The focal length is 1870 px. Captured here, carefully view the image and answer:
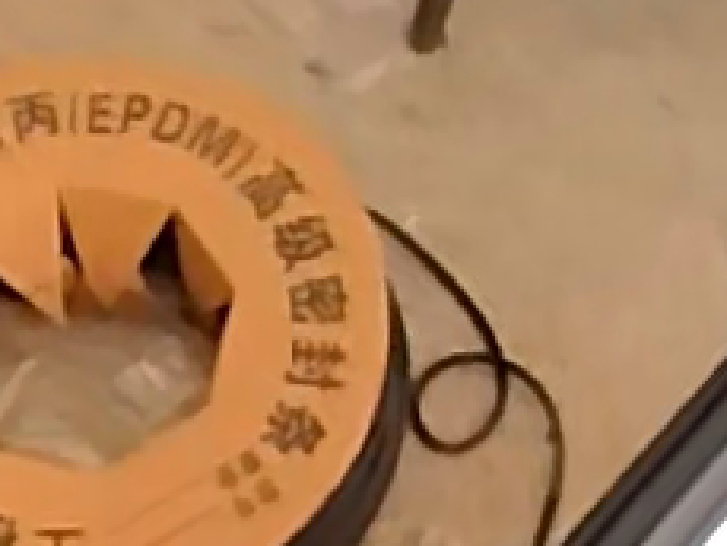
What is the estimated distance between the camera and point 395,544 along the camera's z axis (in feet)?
4.719

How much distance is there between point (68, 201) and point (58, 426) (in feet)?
0.603

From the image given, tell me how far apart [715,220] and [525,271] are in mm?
159

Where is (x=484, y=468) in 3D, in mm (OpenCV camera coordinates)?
(95, 153, 1460)

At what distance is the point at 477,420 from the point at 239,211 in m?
0.254

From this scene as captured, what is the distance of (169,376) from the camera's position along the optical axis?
4.856ft

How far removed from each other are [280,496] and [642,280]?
0.359 m

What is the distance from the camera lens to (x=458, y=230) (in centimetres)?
155.3

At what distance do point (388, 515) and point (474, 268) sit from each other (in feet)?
0.733

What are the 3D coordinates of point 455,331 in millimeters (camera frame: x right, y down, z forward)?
(74, 48, 1505)

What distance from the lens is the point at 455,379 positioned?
1.492 metres

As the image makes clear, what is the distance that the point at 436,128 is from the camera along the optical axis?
1.597 metres

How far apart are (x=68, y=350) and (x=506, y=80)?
43.9 centimetres

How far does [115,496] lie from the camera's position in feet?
4.361

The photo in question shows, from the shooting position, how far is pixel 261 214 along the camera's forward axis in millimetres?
1419

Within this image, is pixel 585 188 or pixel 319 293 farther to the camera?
pixel 585 188

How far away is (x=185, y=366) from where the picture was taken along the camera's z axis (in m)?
1.486

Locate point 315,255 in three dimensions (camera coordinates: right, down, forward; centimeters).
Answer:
(-3.6, -1.3, 140.8)

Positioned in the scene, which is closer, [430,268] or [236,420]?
[236,420]

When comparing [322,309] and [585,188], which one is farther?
[585,188]

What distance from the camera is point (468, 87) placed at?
5.251 ft
